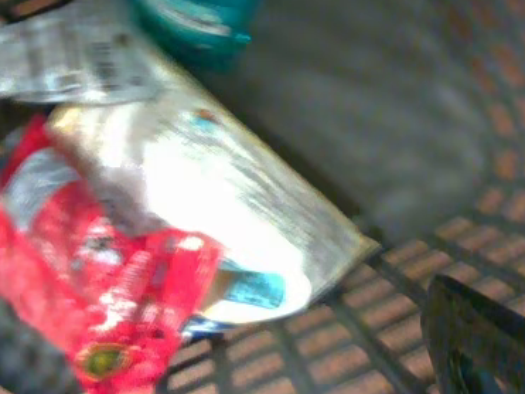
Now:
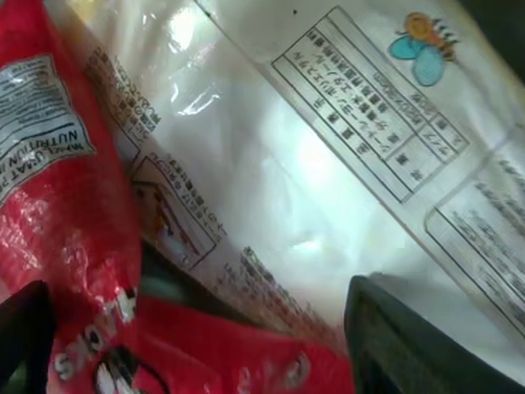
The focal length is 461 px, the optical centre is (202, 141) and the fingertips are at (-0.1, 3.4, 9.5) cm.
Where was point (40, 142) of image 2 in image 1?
[60, 178]
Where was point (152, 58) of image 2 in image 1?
[100, 140]
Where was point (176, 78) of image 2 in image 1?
[112, 146]
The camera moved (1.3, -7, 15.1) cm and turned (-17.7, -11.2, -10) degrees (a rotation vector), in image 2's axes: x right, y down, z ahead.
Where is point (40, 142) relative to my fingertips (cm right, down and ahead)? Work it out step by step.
Same point in image 1: (60, 178)
Lens distortion: small
Corrected for the turn = (60, 178) rotated by (17.7, 11.2, 10) degrees = (160, 18)
Parallax in y = 18 - 142 = -124 px
Pixels from centre = 18 - 141 = -123 px
Depth = (focal length * move down - pixels from centre * move ahead) / parallax = (461 * (-7) - (-123) * 15.1) / (-124) = (-3227 - (-1857.3)) / (-124) = -1369.7 / (-124) = 11.0 cm
Right of the camera = (x - centre x) * depth / focal length = (40 - 202) * 11.0 / 461 = -3.9 cm
Down from the camera = (y - centre y) * depth / focal length = (142 - 141) * 11.0 / 461 = 0.0 cm
From the fingertips = (right, down, depth) - fingertips = (-3.9, 0.0, 11.0) - (-0.1, 3.4, 9.5) = (-3.8, -3.4, 1.5) cm
Between the fingers? no
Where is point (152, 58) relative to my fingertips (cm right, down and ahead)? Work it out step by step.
Same point in image 1: (100, 140)
Lens distortion: small
Corrected for the turn = (100, 140) rotated by (17.7, 11.2, 10) degrees = (204, -16)
Parallax in y = -16 - 58 = -74 px
Pixels from centre = -16 - 141 = -157 px
Depth = (focal length * move down - pixels from centre * move ahead) / parallax = (461 * (-7) - (-157) * 15.1) / (-74) = (-3227 - (-2370.7)) / (-74) = -856.3 / (-74) = 11.6 cm
Right of the camera = (x - centre x) * depth / focal length = (152 - 202) * 11.6 / 461 = -1.3 cm
Down from the camera = (y - centre y) * depth / focal length = (58 - 141) * 11.6 / 461 = -2.1 cm
From the fingertips = (right, down, depth) - fingertips = (-1.3, -2.1, 11.6) - (-0.1, 3.4, 9.5) = (-1.2, -5.5, 2.1) cm
Between the fingers? no
